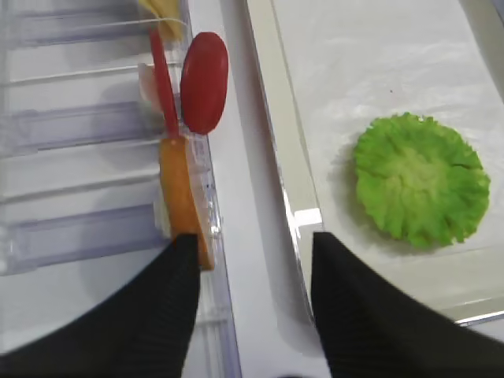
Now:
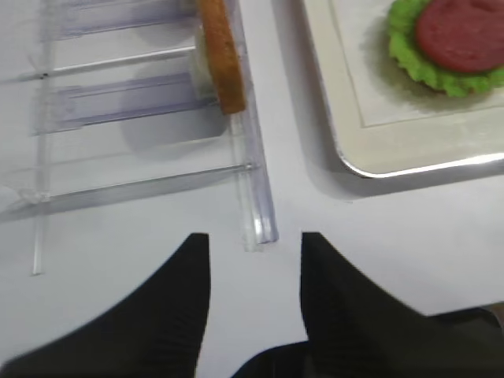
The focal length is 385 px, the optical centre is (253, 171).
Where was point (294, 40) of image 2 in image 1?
[264, 167]
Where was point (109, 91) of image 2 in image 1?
[67, 224]
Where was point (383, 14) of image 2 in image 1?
[350, 141]
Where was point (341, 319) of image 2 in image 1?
on the gripper
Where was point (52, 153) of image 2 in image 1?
[2, 299]
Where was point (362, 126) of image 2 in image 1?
hidden
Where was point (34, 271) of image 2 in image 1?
out of view
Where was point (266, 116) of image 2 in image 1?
[234, 254]
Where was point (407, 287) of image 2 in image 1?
out of view
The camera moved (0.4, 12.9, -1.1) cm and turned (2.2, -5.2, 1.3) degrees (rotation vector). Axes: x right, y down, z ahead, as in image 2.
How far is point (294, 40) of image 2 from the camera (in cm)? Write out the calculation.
In image 1: (264, 167)
Lens distortion: small
With the camera's turn undone = (264, 167) rotated by (-2.2, 5.2, -1.3) degrees = (299, 181)
Disparity in y = 181 - 40 = 141 px
Pixels from centre = 181 - 171 = 10 px
Depth = (focal length * move down - pixels from centre * move ahead) / disparity = (385 * 12.9 - 10 * (-1.1)) / 141 = (4966.5 - (-11)) / 141 = 4977.5 / 141 = 35.3 cm
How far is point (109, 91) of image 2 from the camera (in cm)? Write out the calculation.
In image 1: (67, 224)
Lens distortion: small
With the camera's turn undone = (67, 224) rotated by (-2.2, 5.2, -1.3) degrees = (109, 241)
Disparity in y = 241 - 91 = 150 px
Pixels from centre = 241 - 171 = 70 px
Depth = (focal length * move down - pixels from centre * move ahead) / disparity = (385 * 12.9 - 70 * (-1.1)) / 150 = (4966.5 - (-77)) / 150 = 5043.5 / 150 = 33.6 cm
